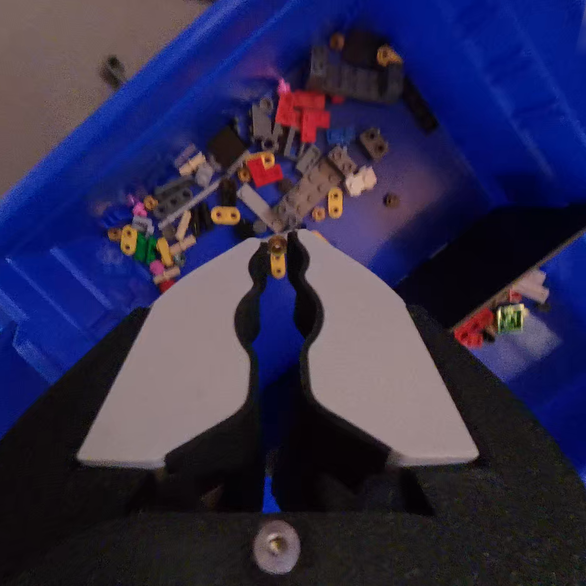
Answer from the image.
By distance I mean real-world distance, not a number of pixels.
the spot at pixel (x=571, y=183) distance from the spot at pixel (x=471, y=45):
3 inches
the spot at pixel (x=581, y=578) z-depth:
2 inches
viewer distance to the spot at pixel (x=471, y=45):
6 inches
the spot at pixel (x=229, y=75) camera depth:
6 inches
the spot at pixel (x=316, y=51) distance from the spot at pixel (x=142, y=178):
4 inches
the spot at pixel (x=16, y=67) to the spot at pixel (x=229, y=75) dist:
5 inches
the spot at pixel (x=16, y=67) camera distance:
8 inches
